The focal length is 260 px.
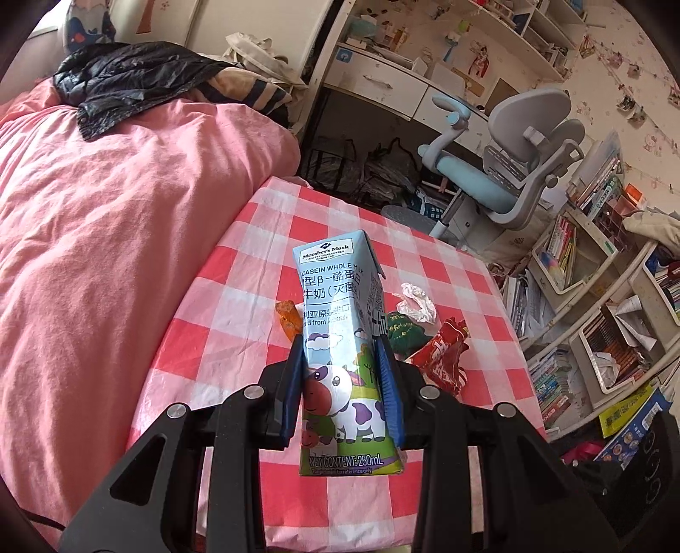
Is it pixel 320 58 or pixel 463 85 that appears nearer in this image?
pixel 320 58

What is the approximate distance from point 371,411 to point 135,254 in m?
0.23

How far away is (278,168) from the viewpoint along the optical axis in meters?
0.48

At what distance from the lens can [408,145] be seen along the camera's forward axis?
58.12 inches

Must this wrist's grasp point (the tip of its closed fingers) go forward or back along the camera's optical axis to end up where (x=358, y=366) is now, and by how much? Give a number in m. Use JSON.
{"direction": "back", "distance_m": 0.033}

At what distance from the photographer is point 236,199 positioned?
1.137ft

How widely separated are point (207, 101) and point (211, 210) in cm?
38.6

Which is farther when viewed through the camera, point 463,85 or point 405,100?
point 463,85

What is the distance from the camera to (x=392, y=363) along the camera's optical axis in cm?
9.4

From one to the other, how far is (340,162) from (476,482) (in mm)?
1396

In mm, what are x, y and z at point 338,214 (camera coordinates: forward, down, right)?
(433, -105, 1)

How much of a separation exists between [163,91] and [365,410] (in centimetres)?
64.0

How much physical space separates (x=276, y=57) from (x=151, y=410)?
3.253ft

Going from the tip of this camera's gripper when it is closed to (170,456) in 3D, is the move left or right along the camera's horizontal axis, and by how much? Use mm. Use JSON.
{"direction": "left", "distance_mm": 43}

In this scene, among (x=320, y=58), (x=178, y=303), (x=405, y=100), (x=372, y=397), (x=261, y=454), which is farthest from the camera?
(x=405, y=100)

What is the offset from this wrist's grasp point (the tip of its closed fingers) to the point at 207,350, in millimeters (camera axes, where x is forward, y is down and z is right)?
(67, 28, -112)

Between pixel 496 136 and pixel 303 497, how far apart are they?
0.85 m

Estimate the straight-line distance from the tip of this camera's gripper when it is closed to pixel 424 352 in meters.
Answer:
0.13

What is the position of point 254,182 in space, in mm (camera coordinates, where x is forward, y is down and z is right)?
(399, -155, -138)

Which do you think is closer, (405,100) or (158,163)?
(158,163)

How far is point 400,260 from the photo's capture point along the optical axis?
0.41 metres

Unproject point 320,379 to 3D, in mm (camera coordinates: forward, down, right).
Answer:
(99, 41, -7)

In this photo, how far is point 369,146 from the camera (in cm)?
149.2

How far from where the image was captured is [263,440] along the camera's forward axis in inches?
2.50

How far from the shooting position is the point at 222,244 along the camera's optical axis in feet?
0.94

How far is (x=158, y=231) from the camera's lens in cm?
21.8

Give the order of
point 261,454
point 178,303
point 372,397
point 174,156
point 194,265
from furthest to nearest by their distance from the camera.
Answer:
point 174,156, point 194,265, point 178,303, point 261,454, point 372,397
